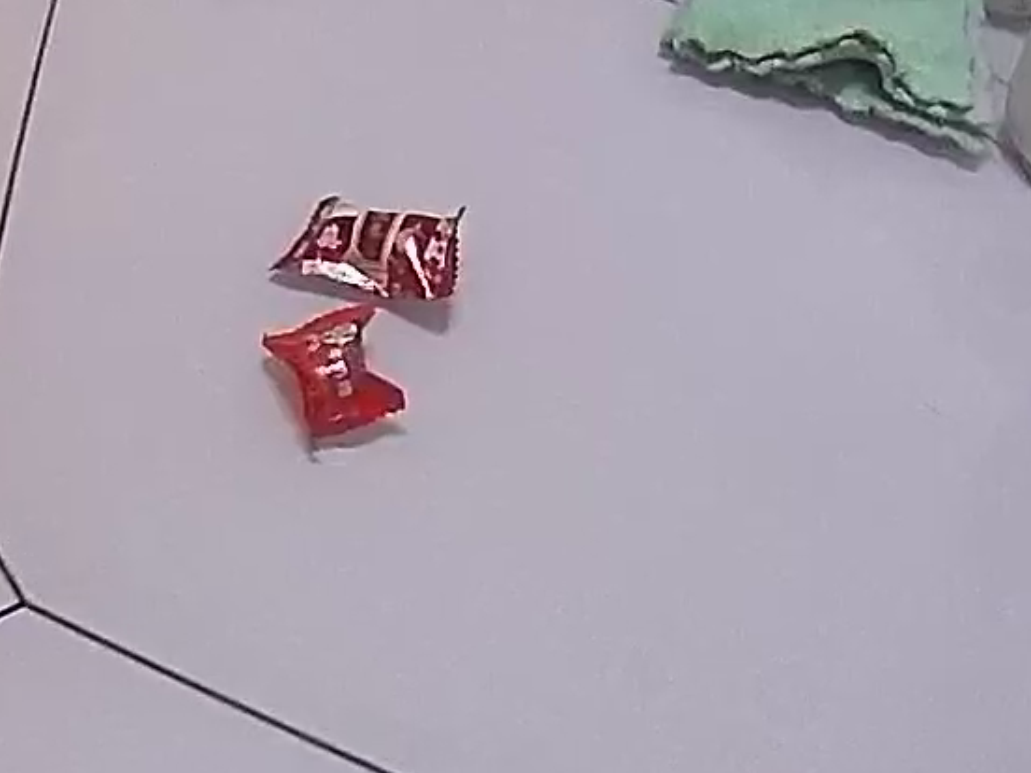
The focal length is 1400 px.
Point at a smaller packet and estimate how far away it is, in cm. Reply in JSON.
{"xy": [333, 379], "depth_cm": 35.5}
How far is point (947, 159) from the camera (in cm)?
47.9
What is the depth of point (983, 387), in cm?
40.1
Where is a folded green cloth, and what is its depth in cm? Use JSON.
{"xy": [833, 25], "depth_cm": 47.6}
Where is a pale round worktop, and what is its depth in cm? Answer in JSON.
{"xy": [637, 529], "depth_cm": 35.6}
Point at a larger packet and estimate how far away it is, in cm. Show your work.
Position in the image: (370, 249)
Edges: (293, 240), (460, 261)
Size in pixels = sqrt((460 - 293)^2 + (261 - 240)^2) = 168 px
True size ≈ 5.0 cm
Distance from the camera = focal length * true size / size in pixels = 1400 * 5.0 / 168 = 41.7 cm
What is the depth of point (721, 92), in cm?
48.9
